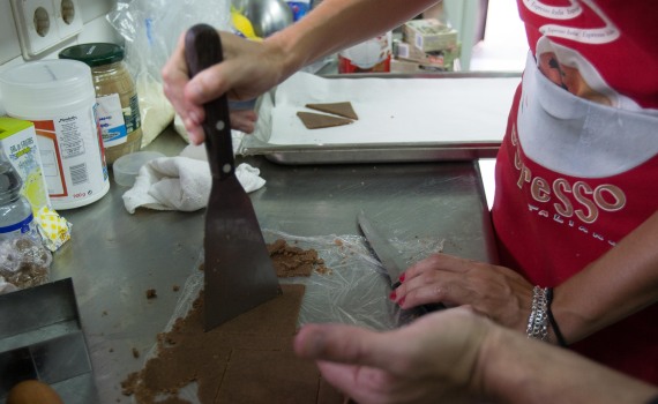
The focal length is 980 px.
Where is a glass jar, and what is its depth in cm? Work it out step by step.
Location: (112, 97)
Edge pixels: (95, 43), (129, 152)
Apparent size = sqrt((129 - 95)**2 + (152 - 43)**2) = 114 px
Physical size ~ 14.0 cm
Distance = focal length * physical size / apparent size = 980 * 14.0 / 114 = 120.4 cm
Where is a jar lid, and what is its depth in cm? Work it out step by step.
Location: (94, 53)
Edge pixels: (59, 53), (124, 53)
Apparent size = 124 - 59 = 65 px
Physical size ~ 7.8 cm
Distance = focal length * physical size / apparent size = 980 * 7.8 / 65 = 117.6 cm
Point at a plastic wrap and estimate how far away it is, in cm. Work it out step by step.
Location: (338, 283)
Edge pixels: (181, 292), (440, 251)
Apparent size = sqrt((440 - 181)**2 + (292 - 251)**2) = 262 px
Physical size ~ 27.7 cm
Distance = focal length * physical size / apparent size = 980 * 27.7 / 262 = 103.6 cm
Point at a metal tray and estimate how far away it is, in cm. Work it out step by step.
Location: (375, 148)
Edge pixels: (239, 152), (500, 141)
Apparent size = sqrt((500 - 239)**2 + (152 - 141)**2) = 261 px
Physical size ~ 33.3 cm
Distance = focal length * physical size / apparent size = 980 * 33.3 / 261 = 125.0 cm
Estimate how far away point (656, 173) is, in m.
0.964
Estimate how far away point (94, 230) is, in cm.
112.1
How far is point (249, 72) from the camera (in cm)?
96.5
